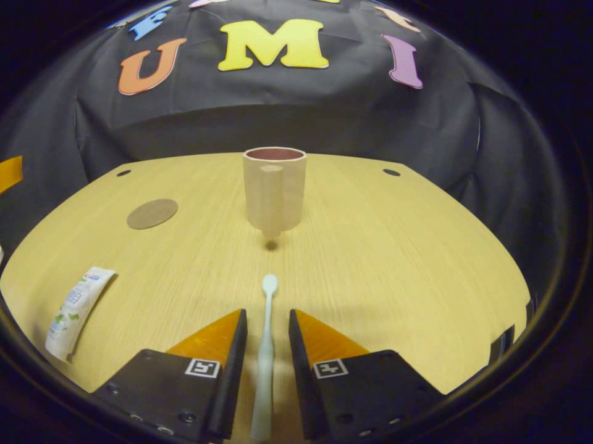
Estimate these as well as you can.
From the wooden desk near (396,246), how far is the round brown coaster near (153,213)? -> 15.0 inches
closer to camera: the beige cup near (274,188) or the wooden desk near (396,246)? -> I'd say the beige cup.
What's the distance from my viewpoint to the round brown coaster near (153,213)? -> 10.5 inches from the camera.
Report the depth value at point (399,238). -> I'd estimate 10.5 inches.
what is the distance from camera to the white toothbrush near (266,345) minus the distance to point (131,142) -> That's about -14.6 inches.
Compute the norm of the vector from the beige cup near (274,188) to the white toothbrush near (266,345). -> Looks like 6.6 inches.
